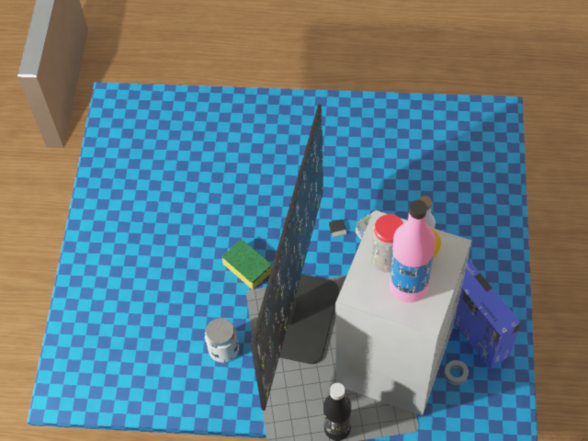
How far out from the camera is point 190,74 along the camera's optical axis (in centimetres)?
403.8

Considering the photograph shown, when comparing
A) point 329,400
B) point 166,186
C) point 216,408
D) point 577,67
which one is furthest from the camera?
point 577,67

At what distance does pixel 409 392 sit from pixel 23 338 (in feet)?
5.194

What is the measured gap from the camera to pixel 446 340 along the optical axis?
8.437 feet

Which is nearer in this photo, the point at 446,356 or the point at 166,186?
the point at 446,356

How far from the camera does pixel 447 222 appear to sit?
8.987 ft

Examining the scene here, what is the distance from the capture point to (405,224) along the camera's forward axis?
1.989 meters

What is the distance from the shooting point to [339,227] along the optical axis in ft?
8.959

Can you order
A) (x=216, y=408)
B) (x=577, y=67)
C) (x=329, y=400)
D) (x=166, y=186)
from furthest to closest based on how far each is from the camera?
(x=577, y=67)
(x=166, y=186)
(x=216, y=408)
(x=329, y=400)

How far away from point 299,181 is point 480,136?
0.785 metres

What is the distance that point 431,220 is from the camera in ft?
8.389

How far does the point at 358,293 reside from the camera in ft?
7.146

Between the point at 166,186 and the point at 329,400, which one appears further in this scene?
the point at 166,186

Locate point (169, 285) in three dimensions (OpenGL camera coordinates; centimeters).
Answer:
(-30.2, -15.7, -267.8)

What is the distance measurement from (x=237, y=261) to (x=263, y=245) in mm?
96

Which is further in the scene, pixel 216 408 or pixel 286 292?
pixel 216 408

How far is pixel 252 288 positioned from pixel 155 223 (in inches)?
12.24

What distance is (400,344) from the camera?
2.211m

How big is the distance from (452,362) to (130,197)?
0.910 m

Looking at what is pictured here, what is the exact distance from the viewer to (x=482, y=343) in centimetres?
249.7

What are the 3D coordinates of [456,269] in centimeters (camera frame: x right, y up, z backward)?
(32.2, -9.8, -219.7)

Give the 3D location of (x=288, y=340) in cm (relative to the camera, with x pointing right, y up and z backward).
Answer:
(-1.2, -28.0, -258.1)

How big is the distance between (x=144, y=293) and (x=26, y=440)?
0.957 metres
